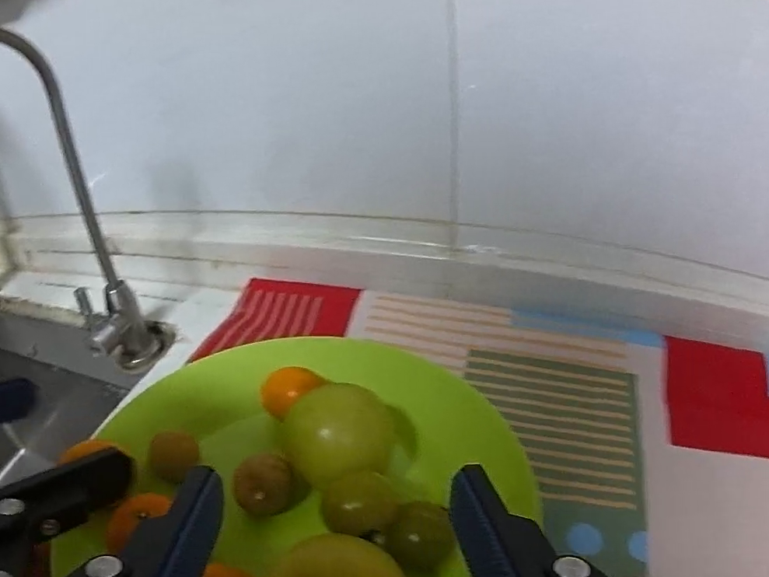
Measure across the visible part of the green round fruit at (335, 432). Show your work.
Actual size: about 4.9 cm
Endpoints: (282, 447), (392, 417)
Size in pixels = sqrt((392 - 282)^2 + (447 - 417)^2) = 114 px
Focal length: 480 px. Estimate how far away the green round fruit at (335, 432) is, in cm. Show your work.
Distance = focal length * actual size / size in pixels = 480 * 4.9 / 114 = 20.6 cm
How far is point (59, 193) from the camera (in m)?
0.414
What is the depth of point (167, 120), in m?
0.325
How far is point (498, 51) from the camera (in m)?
0.223
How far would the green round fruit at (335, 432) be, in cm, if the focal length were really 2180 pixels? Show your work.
Distance = focal length * actual size / size in pixels = 2180 * 4.9 / 114 = 93.7 cm
